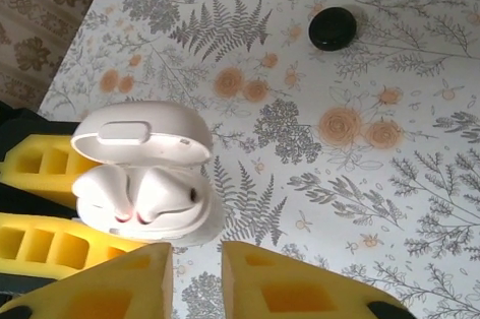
Name the smaller of the two real objects: the lid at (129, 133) or the earbud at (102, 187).
(1) the lid (2) the earbud
2
To get to the earbud, does the lid need to travel up or down in the frame?
(1) up (2) down
2
Direction in the image for moving the lid to the case at (150, 194)? Pick up or down.
(1) up (2) down
2
